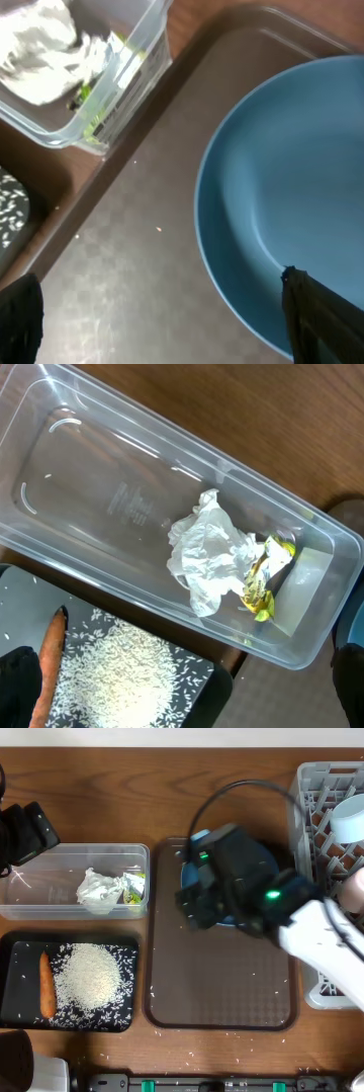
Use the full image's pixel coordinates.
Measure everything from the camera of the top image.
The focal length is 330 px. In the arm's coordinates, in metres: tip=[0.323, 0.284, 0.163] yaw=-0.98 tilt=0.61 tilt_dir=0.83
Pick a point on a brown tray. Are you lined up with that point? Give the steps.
Brown tray: at (128, 238)
Where the gripper would land if lowered vertically: (191, 258)
Gap right in the image ≈ -0.052 m
Gap up in the image ≈ 0.014 m
Image right, in the arm's axes = (cos(yaw), sin(yaw)) = (cos(-0.98), sin(-0.98)) = (0.557, -0.830)
Image up, in the arm's axes = (-sin(yaw), cos(yaw)) = (0.830, 0.557)
Move = gap right × image right + gap up × image up = -0.052 × (0.557, -0.830) + 0.014 × (0.830, 0.557) = (-0.017, 0.051) m
Goal = tip + move = (0.323, 0.284) + (-0.017, 0.051) = (0.306, 0.335) m
Length of the move = √((-0.017)² + 0.051²) = 0.054 m
Lined up (within 0.02 m)? 0.054 ≥ 0.02, so no
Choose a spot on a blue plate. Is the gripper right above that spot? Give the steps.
Blue plate: at (340, 190)
Where the gripper would land if lowered vertically: (191, 258)
Gap right in the image ≈ 0.115 m
Gap up in the image ≈ 0.052 m
Image right, in the arm's axes = (cos(yaw), sin(yaw)) = (cos(-0.98), sin(-0.98)) = (0.557, -0.830)
Image up, in the arm's axes = (-sin(yaw), cos(yaw)) = (0.830, 0.557)
Move = gap right × image right + gap up × image up = 0.115 × (0.557, -0.830) + 0.052 × (0.830, 0.557) = (0.107, -0.066) m
Goal = tip + move = (0.323, 0.284) + (0.107, -0.066) = (0.430, 0.218) m
Length of the move = √(0.107² + (-0.066)²) = 0.126 m
Lined up (within 0.02 m)? 0.126 ≥ 0.02, so no
